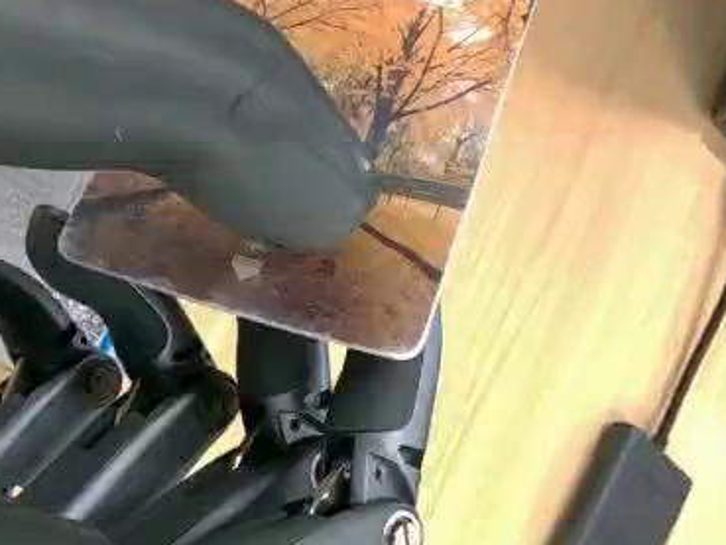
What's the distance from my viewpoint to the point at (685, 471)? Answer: 39.9 cm.
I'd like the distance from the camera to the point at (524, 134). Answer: 34.2 cm.
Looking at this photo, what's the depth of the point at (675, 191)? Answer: 39.5 cm.
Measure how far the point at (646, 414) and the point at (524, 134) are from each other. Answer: 14.2 cm.
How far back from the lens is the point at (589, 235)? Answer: 36.2 cm.
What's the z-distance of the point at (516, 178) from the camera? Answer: 33.9 cm.
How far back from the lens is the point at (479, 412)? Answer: 32.8 cm.
